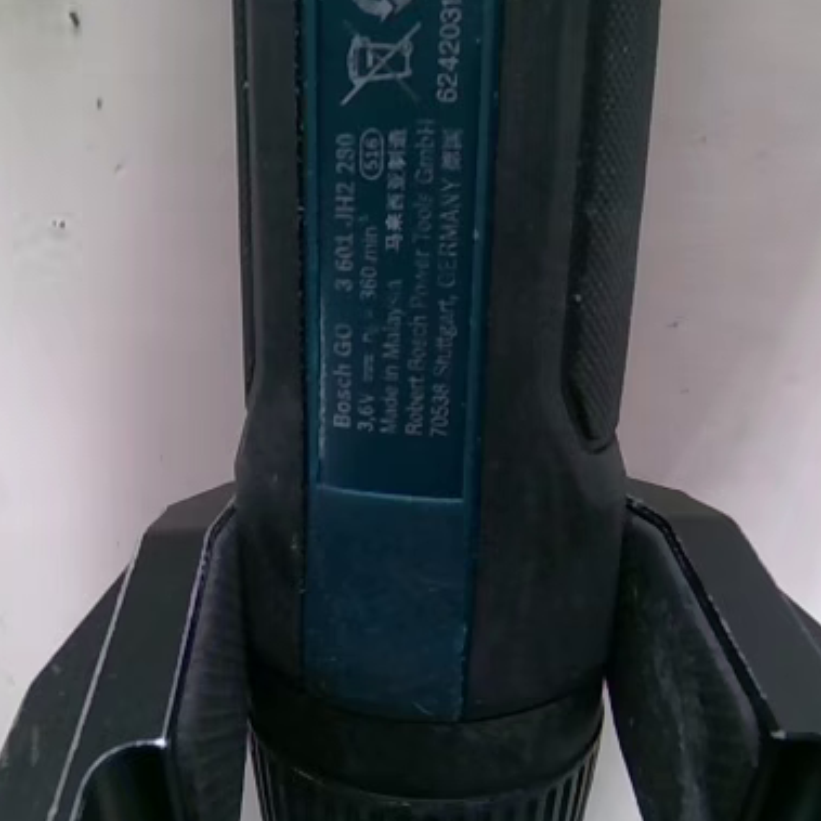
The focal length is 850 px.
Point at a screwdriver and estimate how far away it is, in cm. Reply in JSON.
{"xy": [449, 87], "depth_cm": 6.1}
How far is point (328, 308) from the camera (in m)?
0.067
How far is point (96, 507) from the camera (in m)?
0.117
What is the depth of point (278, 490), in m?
0.074
